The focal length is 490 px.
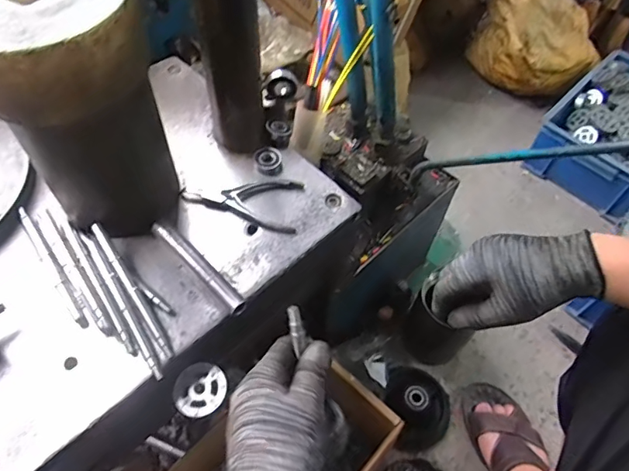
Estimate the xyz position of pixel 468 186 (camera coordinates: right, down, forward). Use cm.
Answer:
(38.6, -12.3, 123.1)

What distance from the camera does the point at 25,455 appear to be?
0.425 m

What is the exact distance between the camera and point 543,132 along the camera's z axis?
45.79 inches

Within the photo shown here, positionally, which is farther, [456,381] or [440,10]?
[440,10]

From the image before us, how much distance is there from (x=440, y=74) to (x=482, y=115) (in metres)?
0.196

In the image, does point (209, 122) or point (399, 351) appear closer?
point (209, 122)

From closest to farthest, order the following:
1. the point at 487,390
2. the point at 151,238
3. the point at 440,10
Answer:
the point at 151,238, the point at 487,390, the point at 440,10

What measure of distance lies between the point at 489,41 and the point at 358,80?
0.857 meters

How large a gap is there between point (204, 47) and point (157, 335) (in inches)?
11.83

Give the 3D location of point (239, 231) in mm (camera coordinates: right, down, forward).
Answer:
(-88, -5, 576)

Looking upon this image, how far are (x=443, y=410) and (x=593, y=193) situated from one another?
65.5cm

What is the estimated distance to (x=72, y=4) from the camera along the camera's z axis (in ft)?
1.181

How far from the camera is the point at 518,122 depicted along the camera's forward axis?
4.489ft

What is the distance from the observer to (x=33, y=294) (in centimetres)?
50.3

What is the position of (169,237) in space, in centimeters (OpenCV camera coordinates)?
(-15.6, 0.2, 52.9)

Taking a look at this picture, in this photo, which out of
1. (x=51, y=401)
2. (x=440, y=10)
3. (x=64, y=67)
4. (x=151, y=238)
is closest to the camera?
(x=64, y=67)

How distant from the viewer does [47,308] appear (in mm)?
500

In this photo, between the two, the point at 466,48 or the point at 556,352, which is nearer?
the point at 556,352

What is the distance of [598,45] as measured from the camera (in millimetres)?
1509

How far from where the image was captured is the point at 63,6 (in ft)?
1.174

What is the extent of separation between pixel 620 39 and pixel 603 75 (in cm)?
34.6

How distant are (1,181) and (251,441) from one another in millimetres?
436

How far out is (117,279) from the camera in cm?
49.6
